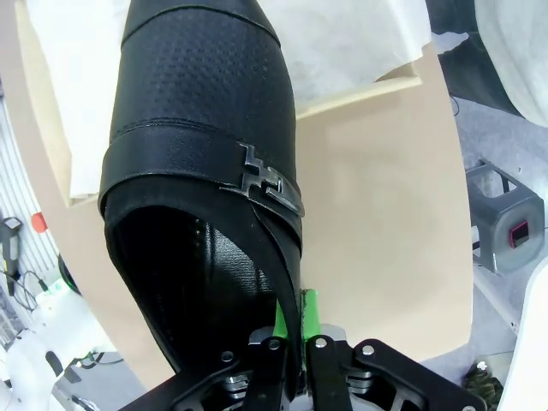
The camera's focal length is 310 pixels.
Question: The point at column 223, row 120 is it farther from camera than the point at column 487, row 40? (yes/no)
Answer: no

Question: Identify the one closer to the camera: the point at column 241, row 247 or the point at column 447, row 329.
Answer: point at column 241, row 247

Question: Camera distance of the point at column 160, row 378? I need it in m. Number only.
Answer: 0.491

